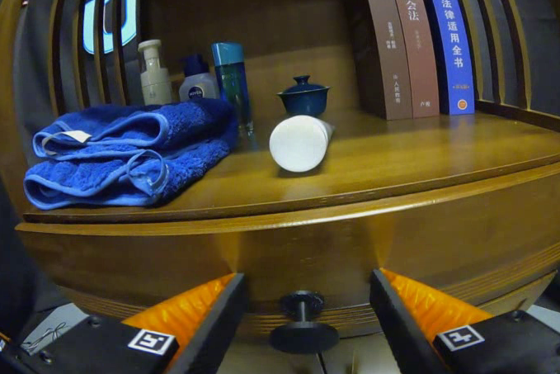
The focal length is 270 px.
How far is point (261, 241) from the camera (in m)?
0.12
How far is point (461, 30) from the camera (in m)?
0.25
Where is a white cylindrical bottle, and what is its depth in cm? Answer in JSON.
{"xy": [300, 143], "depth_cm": 16.4}
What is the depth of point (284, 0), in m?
0.39
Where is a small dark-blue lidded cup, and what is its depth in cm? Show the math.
Position in the image: (303, 96)
Opposite edges: (278, 95), (326, 96)
Span in the image = √((326 - 278)² + (96 - 95)²) = 48 px
Real span ≈ 6.4 cm
Distance from the camera = focal length · real span / span in the image = 270 · 6.4 / 48 = 36.0 cm
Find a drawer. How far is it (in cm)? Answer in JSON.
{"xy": [300, 249], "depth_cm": 12.4}
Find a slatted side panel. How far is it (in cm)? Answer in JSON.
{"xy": [482, 2], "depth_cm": 21.5}
